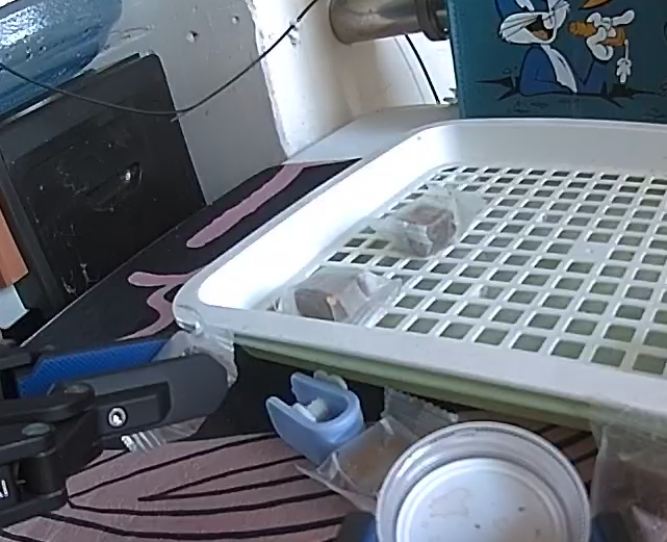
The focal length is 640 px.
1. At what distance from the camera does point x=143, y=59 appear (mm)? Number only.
568
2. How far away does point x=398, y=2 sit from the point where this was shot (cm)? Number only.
60.0
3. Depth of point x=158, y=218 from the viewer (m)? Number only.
0.589
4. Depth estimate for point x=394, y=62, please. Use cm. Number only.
74.8
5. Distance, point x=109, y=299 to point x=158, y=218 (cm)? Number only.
20.1
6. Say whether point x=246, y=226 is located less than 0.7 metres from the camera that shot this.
Yep
